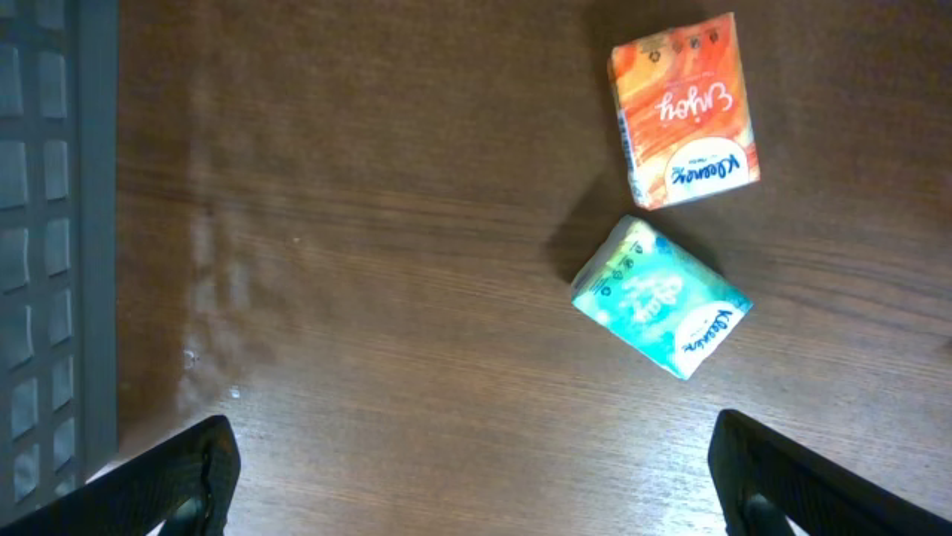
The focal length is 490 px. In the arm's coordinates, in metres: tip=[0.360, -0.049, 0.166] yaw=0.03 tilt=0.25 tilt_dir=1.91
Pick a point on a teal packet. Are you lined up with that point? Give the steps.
Teal packet: pixel (646, 289)
Where the gripper would land: (501, 261)
Gap right in the image ≈ 0.072 m
Gap up in the image ≈ -0.006 m
Image right, in the arm's axes = (cos(yaw), sin(yaw)) = (cos(0.03), sin(0.03)) = (1.000, 0.030)
Image up, in the arm's axes = (-sin(yaw), cos(yaw)) = (-0.030, 1.000)
Move = gap right × image right + gap up × image up = 0.072 × (1.000, 0.030) + (-0.006) × (-0.030, 1.000) = (0.072, -0.004) m
Goal = tip + move = (0.360, -0.049) + (0.072, -0.004) = (0.432, -0.053) m
Length of the move = √(0.072² + (-0.004)²) = 0.072 m
Lined up (within 0.02 m)? 0.072 ≥ 0.02, so no
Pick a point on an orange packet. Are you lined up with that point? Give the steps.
Orange packet: pixel (676, 73)
Where the gripper would land: (501, 261)
Gap right in the image ≈ 0.076 m
Gap up in the image ≈ 0.092 m
Image right, in the arm's axes = (cos(yaw), sin(yaw)) = (cos(0.03), sin(0.03)) = (1.000, 0.030)
Image up, in the arm's axes = (-sin(yaw), cos(yaw)) = (-0.030, 1.000)
Move = gap right × image right + gap up × image up = 0.076 × (1.000, 0.030) + 0.092 × (-0.030, 1.000) = (0.073, 0.094) m
Goal = tip + move = (0.360, -0.049) + (0.073, 0.094) = (0.433, 0.045) m
Length of the move = √(0.073² + 0.094²) = 0.119 m
Lined up (within 0.02 m)? 0.119 ≥ 0.02, so no
